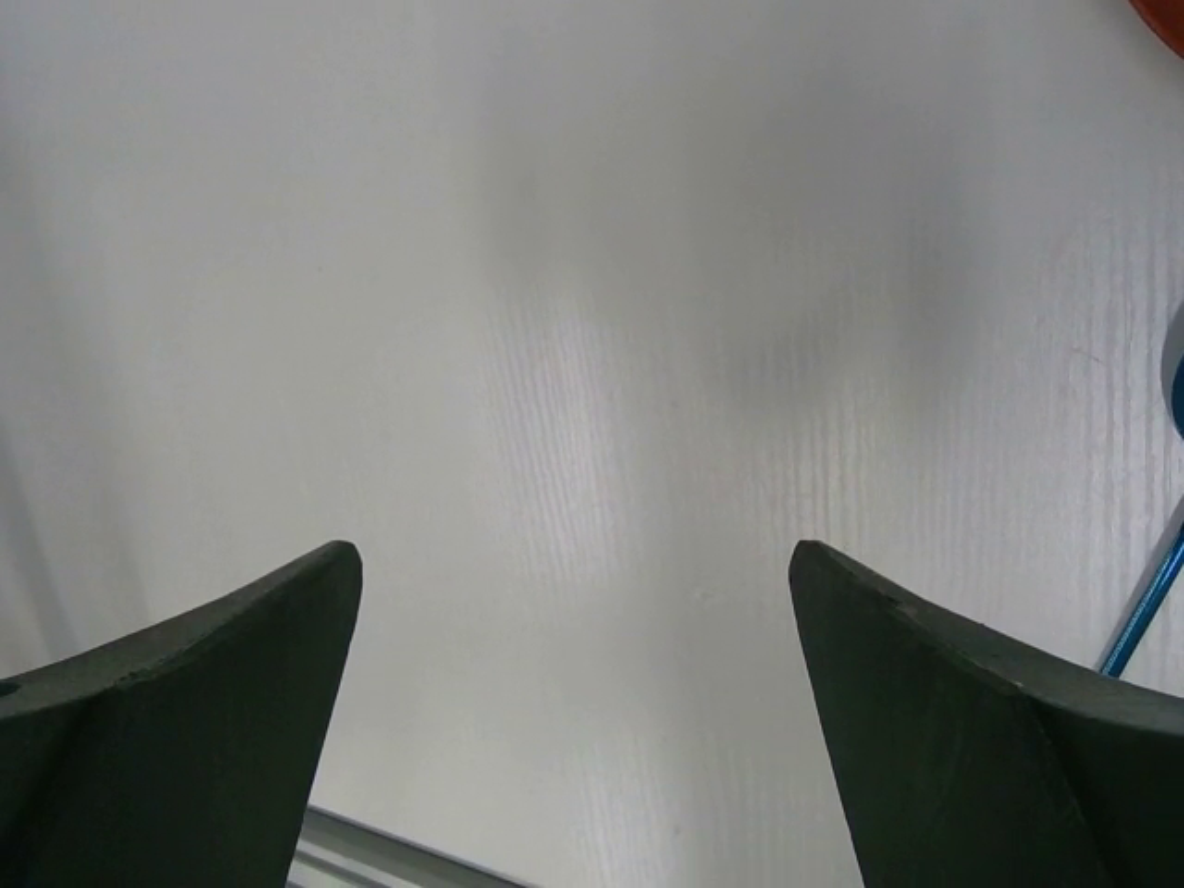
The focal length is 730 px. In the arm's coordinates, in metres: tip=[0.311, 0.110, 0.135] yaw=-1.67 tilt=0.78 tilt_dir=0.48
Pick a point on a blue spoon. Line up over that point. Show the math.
Blue spoon: pixel (1157, 591)
Going straight down, the gripper lands at: (739, 436)
Gap right in the image ≈ 0.125 m
Gap up in the image ≈ -0.032 m
Image right, in the arm's axes = (cos(yaw), sin(yaw)) = (cos(-1.67), sin(-1.67)) = (-0.099, -0.995)
Image up, in the arm's axes = (-sin(yaw), cos(yaw)) = (0.995, -0.099)
Move = gap right × image right + gap up × image up = 0.125 × (-0.099, -0.995) + (-0.032) × (0.995, -0.099) = (-0.044, -0.121) m
New position = tip + move = (0.311, 0.110) + (-0.044, -0.121) = (0.267, -0.011) m
Length of the move = √((-0.044)² + (-0.121)²) = 0.129 m
Lined up to begin with (within 0.02 m)? 0.129 ≥ 0.02, so no
